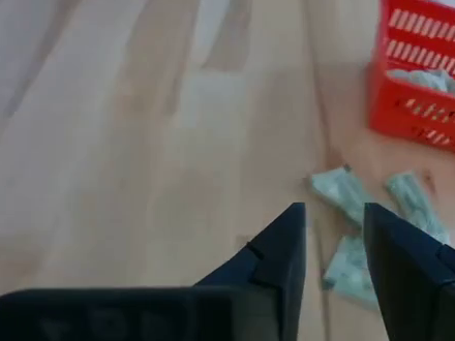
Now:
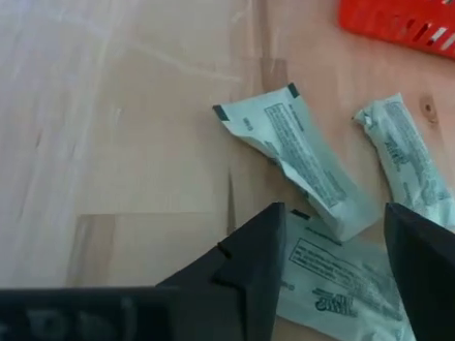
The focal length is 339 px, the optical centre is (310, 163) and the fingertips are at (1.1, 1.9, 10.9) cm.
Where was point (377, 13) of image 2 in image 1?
[394, 122]
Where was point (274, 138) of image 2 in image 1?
[340, 195]
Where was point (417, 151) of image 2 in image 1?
[423, 203]
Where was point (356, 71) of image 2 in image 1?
[383, 156]
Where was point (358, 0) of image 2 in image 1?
[381, 115]
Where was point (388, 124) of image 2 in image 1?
[405, 187]
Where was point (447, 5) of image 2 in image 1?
[435, 120]
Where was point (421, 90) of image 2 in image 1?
[424, 168]
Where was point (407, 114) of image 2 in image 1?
[416, 182]
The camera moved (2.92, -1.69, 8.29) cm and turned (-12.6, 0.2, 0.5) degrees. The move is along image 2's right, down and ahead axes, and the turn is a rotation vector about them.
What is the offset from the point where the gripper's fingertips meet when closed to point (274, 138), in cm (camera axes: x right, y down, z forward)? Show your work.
Match in image 1: (340, 195)
Lens distortion: small
Corrected for the turn = (340, 195) rotated by (12.6, -0.2, -0.5) degrees = (339, 120)
Disparity in x = 339 - 274 = 65 px
Pixels from centre = 339 - 310 = 29 px
Depth = (focal length × move right - pixels from centre × move ahead) / disparity = (339 × 2.92 - 29 × 8.29) / 65 = (989.88 - 240.41) / 65 = 749.47 / 65 = 11.5 cm
Right of the camera = (x - centre x) × depth / focal length = (274 - 310) × 11.5 / 339 = -1.2 cm
Down from the camera = (y - centre y) × depth / focal length = (138 - 163) × 11.5 / 339 = -0.8 cm
From the fingertips = (right, down, depth) - fingertips = (-1.2, -0.8, 11.5) - (1.1, 1.9, 10.9) = (-2.3, -2.7, 0.6) cm
Between the fingers? no
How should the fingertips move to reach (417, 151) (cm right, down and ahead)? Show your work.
Match in image 1: (423, 203)
Lens distortion: small
Corrected for the turn = (423, 203) rotated by (12.6, -0.2, -0.5) degrees = (422, 127)
Disparity in y = 127 - 151 = -24 px
Pixels from centre = 127 - 163 = -36 px
Depth = (focal length × move down - pixels from centre × move ahead) / disparity = (339 × (-1.69) - (-36) × 8.29) / (-24) = (-572.91 - (-298.44)) / (-24) = -274.47 / (-24) = 11.4 cm
Right of the camera = (x - centre x) × depth / focal length = (417 - 310) × 11.4 / 339 = 3.6 cm
Down from the camera = (y - centre y) × depth / focal length = (151 - 163) × 11.4 / 339 = -0.4 cm
From the fingertips = (right, down, depth) - fingertips = (3.6, -0.4, 11.4) - (1.1, 1.9, 10.9) = (2.5, -2.3, 0.5) cm
Between the fingers? no
